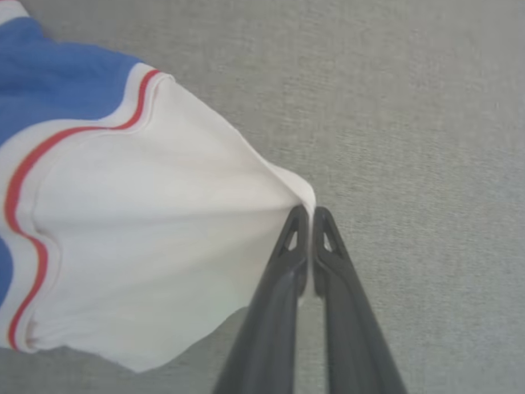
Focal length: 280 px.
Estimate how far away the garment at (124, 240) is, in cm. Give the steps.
Actual span ≈ 15.3 cm
Edges: (124, 55), (124, 365)
Span in the image = 365 − 55 = 310 px
Distance from the camera = focal length × actual span ÷ span in the image = 280 × 15.3 ÷ 310 = 13.8 cm
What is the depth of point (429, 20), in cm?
20.4
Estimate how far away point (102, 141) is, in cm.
13.1
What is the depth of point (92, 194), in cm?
12.6
